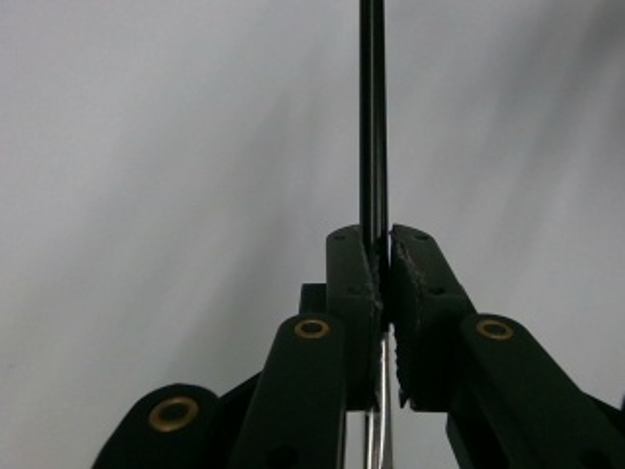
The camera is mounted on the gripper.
Check whether the distance from the camera to pixel (590, 329) exceeds 30 cm. Format: JSON
Answer:
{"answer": false}
Check whether the distance from the camera to pixel (196, 352) exceeds 8.5 cm. Format: JSON
Answer:
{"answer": true}
Check whether the distance from the camera to pixel (182, 272) exceeds 8.5 cm. Format: JSON
Answer:
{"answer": true}
Check whether the distance from the camera to pixel (608, 86) exceeds 31 cm. Format: JSON
Answer:
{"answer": false}
Check whether the distance from the camera to pixel (555, 34) exceeds 50 cm. Format: JSON
Answer:
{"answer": false}
